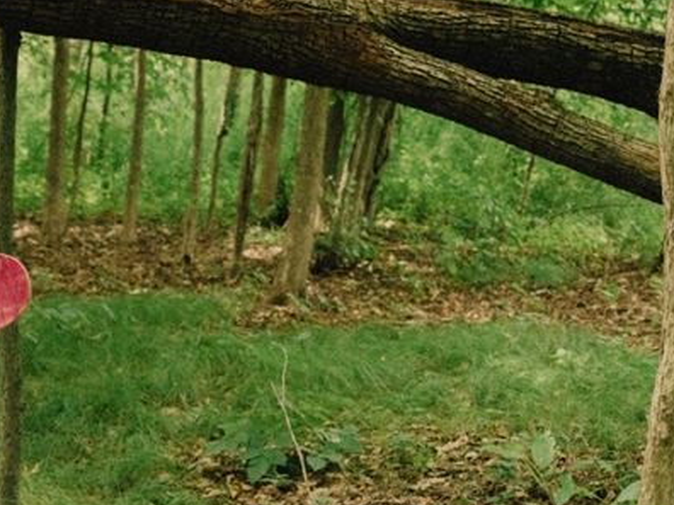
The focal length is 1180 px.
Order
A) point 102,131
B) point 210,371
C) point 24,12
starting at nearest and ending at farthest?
point 24,12 → point 210,371 → point 102,131

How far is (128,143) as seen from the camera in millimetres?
15534

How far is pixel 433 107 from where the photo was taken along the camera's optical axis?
14.9 ft

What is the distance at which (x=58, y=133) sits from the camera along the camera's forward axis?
10.7 metres

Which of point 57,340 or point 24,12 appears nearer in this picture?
point 24,12

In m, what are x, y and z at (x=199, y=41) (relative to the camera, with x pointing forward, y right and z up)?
(4.51, -0.52, 0.81)

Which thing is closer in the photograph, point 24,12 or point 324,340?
point 24,12

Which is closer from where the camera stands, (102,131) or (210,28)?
(210,28)

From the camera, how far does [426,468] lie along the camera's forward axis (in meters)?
5.67

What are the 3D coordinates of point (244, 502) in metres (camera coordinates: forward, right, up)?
(5.20, -0.39, -1.07)

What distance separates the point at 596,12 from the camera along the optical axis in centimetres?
767

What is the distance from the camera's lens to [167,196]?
1414 cm

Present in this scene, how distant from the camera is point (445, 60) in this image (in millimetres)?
4770

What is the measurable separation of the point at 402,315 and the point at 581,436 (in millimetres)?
3425

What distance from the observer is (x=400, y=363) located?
7.22m

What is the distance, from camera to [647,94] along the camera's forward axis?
4857mm

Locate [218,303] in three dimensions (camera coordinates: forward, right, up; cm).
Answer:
(856, -83, -36)

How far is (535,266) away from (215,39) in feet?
23.9

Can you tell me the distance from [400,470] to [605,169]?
1882 millimetres

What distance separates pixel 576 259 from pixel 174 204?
475cm

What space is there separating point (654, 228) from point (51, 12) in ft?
32.8

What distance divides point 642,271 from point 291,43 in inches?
322

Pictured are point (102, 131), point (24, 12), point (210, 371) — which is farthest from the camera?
point (102, 131)
